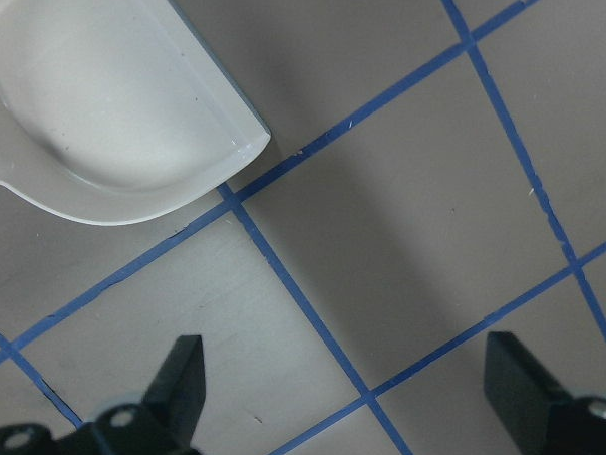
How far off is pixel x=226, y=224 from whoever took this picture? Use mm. about 408 mm
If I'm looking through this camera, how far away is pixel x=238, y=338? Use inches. about 17.2 in
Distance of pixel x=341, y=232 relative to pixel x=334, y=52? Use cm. about 15.2 cm
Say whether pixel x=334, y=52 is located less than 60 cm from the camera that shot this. yes
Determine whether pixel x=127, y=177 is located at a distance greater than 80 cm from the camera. no
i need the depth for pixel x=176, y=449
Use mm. about 81 mm
